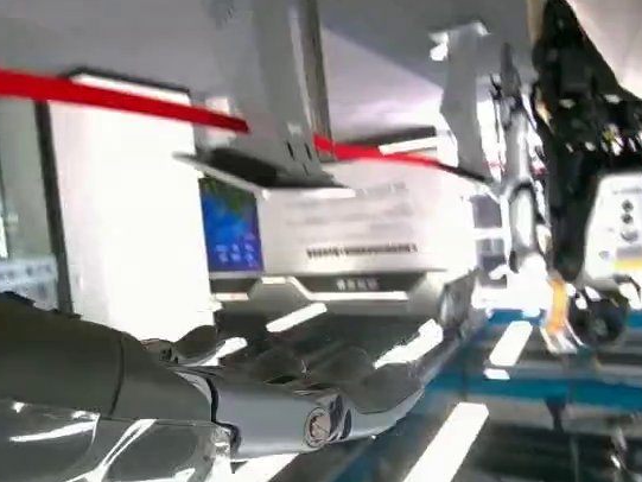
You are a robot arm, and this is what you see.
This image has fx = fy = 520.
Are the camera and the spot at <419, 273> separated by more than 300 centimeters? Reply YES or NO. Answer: YES
